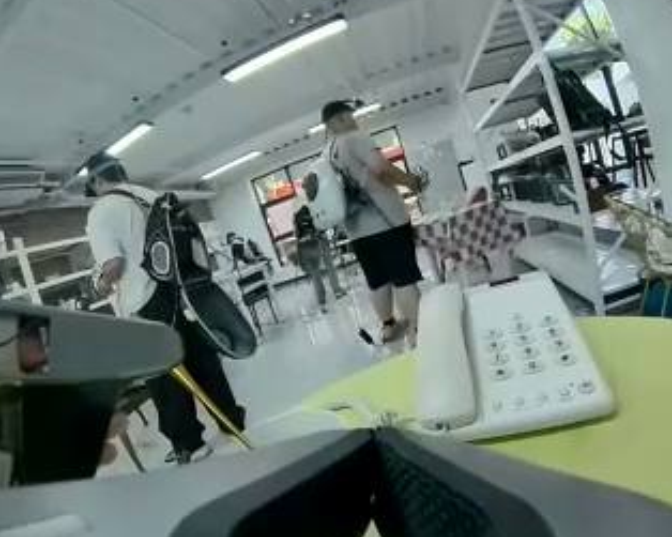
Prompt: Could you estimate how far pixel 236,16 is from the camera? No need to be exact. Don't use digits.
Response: Two hundred sixteen centimetres

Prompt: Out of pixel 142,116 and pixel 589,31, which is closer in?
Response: Pixel 142,116

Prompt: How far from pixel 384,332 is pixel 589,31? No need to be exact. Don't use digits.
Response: Six hundred seven centimetres

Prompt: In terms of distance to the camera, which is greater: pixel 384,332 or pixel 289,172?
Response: Pixel 289,172

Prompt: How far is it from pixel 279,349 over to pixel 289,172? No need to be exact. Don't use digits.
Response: Two hundred forty-two centimetres

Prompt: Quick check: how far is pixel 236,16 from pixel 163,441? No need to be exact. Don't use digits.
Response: Three hundred six centimetres

